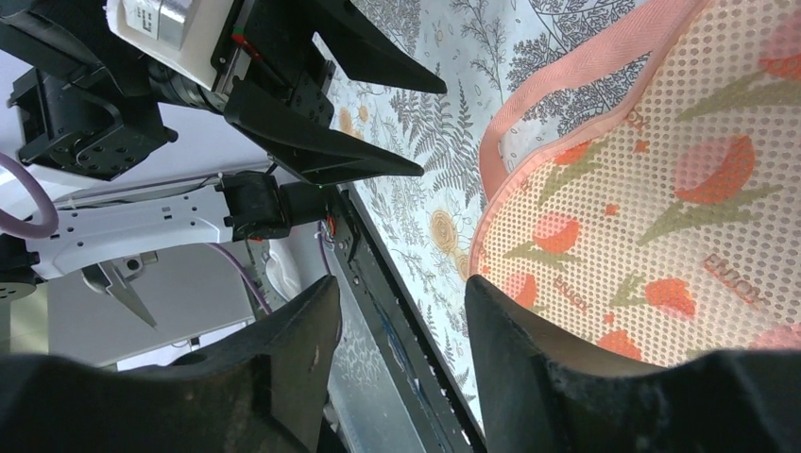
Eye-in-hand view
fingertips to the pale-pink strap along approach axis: 10.2 cm
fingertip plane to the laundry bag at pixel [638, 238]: 2.8 cm
